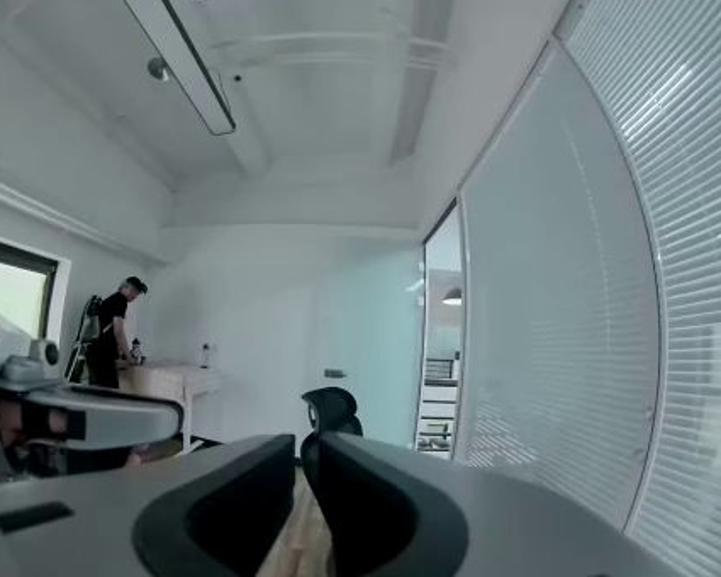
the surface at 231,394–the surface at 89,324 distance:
1.50 m
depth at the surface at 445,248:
2.54 m
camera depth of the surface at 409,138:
2.70 m
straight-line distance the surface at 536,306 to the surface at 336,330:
1.79 m
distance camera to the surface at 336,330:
2.42 m
